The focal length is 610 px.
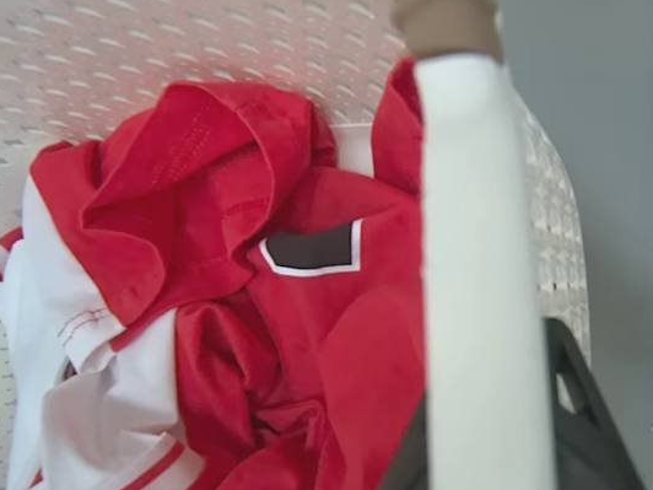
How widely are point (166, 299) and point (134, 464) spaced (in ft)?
0.171

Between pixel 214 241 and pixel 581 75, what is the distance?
0.226 metres

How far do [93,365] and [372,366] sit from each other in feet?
0.351

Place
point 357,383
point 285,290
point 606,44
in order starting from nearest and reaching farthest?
point 357,383, point 285,290, point 606,44

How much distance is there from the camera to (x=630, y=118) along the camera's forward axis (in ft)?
1.004

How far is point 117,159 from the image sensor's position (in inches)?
8.64

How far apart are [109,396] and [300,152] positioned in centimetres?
9.7

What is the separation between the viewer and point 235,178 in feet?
0.706

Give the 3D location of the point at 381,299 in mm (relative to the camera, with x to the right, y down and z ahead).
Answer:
(14, 14, 158)

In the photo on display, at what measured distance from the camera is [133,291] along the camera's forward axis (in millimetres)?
214

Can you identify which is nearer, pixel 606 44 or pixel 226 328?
pixel 226 328

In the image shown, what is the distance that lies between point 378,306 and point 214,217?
0.082 metres

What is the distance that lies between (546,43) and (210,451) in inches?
10.69

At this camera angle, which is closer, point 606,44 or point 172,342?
point 172,342

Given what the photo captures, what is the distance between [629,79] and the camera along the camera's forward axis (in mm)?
307

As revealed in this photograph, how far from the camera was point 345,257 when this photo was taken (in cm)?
18.2

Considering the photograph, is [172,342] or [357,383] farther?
[172,342]

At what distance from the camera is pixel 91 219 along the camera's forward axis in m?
0.215

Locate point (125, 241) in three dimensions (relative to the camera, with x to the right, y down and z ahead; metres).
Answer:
(-0.062, -0.001, 0.214)

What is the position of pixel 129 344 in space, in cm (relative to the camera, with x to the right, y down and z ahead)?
(-6.1, 3.2, 21.3)

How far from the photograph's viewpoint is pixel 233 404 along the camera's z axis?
20.2cm

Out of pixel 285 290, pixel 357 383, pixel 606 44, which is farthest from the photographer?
pixel 606 44

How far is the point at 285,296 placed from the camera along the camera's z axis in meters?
0.197
